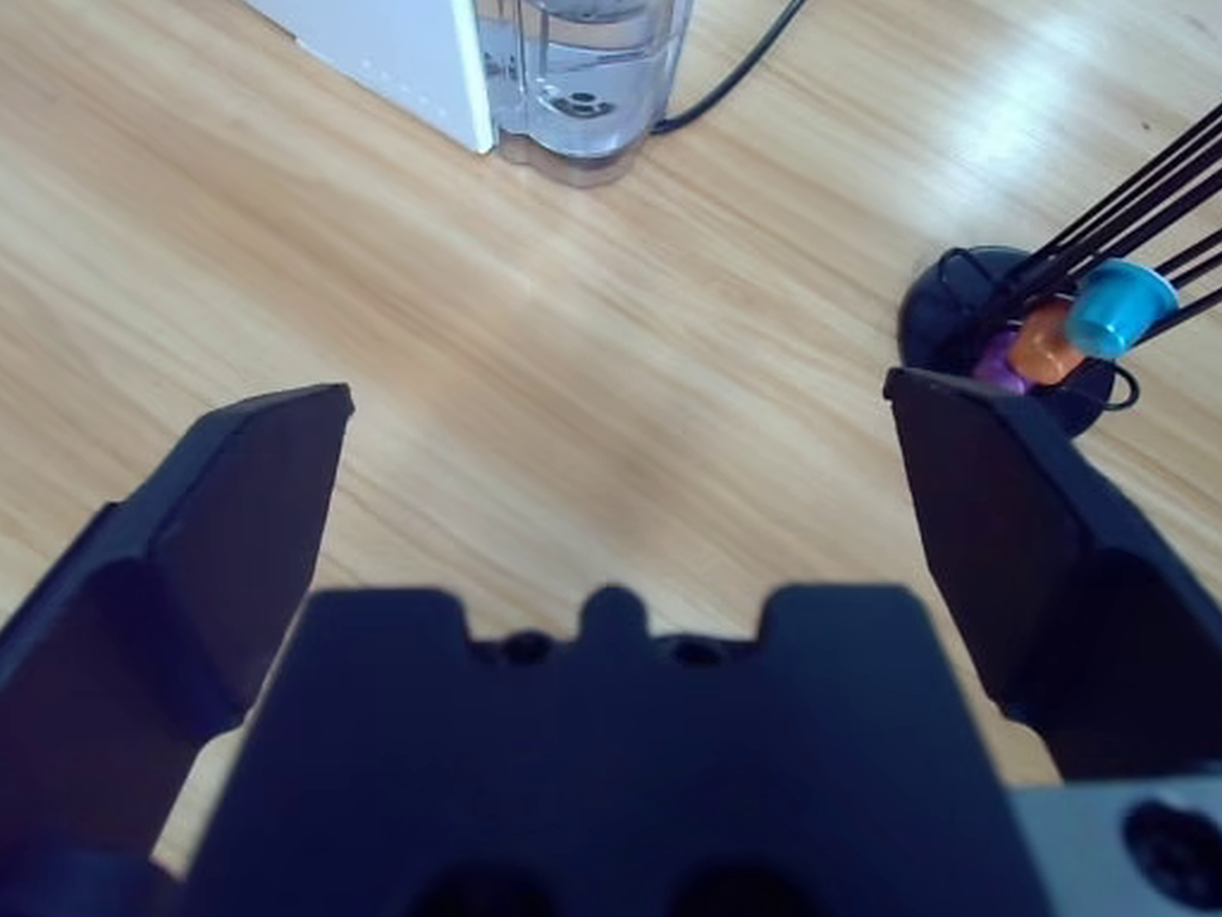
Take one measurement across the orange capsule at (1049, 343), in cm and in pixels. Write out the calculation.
Real size ≈ 2.7 cm
Edge pixels: (1027, 318), (1072, 368)
Apparent size = √((1072 − 1027)² + (368 − 318)²) = 67 px
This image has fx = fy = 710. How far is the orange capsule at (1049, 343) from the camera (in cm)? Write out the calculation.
Depth = focal length × real size / apparent size = 710 × 2.7 / 67 = 28.6 cm
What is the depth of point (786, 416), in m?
0.351
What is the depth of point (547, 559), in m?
0.323
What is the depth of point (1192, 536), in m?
0.350
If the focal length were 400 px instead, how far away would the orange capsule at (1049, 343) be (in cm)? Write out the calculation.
Depth = focal length × real size / apparent size = 400 × 2.7 / 67 = 16.1 cm
